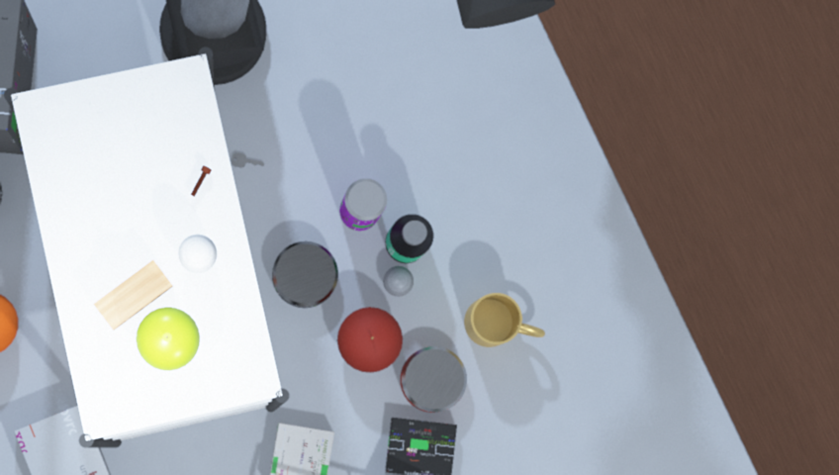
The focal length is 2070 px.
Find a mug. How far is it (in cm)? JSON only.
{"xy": [497, 321], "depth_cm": 271.3}
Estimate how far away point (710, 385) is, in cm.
273.5
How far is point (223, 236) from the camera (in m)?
2.13
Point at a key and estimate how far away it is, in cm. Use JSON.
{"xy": [243, 160], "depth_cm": 270.5}
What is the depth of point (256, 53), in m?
2.62
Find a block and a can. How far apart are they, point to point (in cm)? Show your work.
Block: at (133, 295), depth ≈ 209.9 cm
Can: at (433, 379), depth ≈ 266.7 cm
Difference in the image plane ≈ 33.3 cm
Depth difference = 266.7 − 209.9 = 56.8 cm
Distance = √(difference in the image plane² + depth difference²) = √(33.3² + 56.8²) = 65.8 cm
